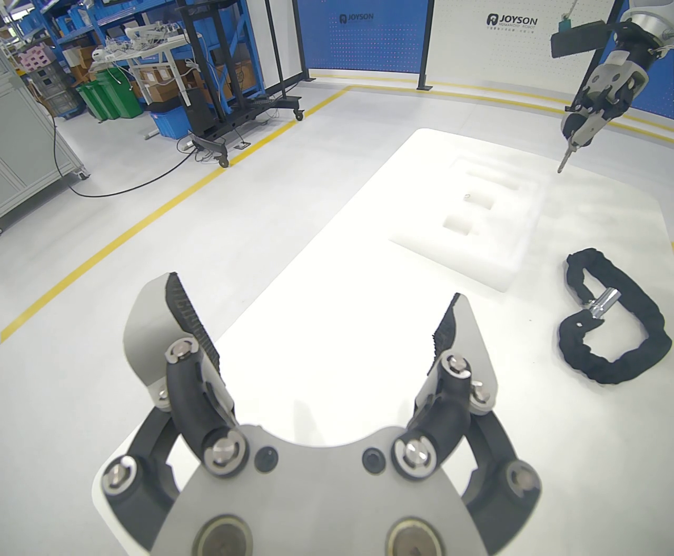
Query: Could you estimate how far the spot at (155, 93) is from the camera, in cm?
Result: The depth is 225.1 cm.
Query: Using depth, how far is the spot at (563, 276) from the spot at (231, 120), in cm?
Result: I get 248.3 cm.
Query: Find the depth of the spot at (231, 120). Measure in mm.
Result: Depth: 2103 mm.
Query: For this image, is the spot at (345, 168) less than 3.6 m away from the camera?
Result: yes
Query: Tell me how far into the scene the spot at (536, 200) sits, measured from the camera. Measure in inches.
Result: 17.4 in.
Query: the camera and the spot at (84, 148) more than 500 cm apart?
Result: no
